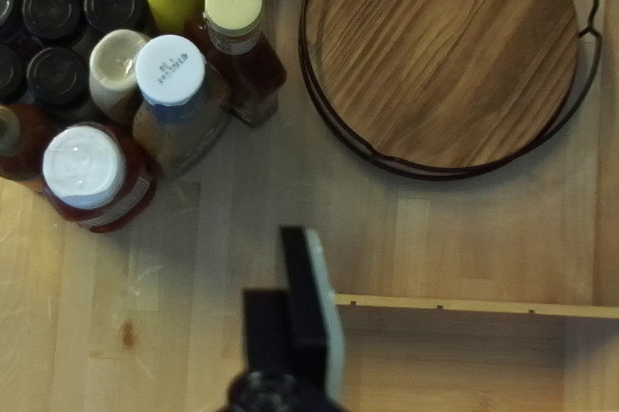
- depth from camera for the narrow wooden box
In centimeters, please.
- 62.7 cm
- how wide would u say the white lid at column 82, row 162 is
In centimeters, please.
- 5.5 cm
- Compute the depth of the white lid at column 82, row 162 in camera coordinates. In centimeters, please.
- 49.4 cm
